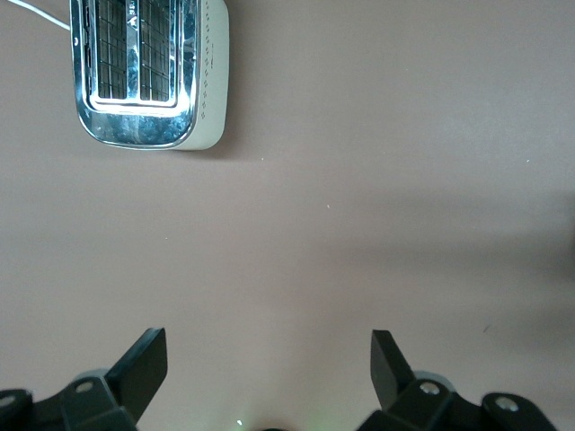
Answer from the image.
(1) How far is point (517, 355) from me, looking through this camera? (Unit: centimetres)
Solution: 64.4 centimetres
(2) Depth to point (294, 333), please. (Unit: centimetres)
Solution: 65.6 centimetres
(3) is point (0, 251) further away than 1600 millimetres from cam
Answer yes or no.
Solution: No
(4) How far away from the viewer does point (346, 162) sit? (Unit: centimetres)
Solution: 59.2 centimetres
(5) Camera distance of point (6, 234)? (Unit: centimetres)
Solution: 64.4 centimetres
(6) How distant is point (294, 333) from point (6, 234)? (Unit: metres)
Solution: 0.568 metres
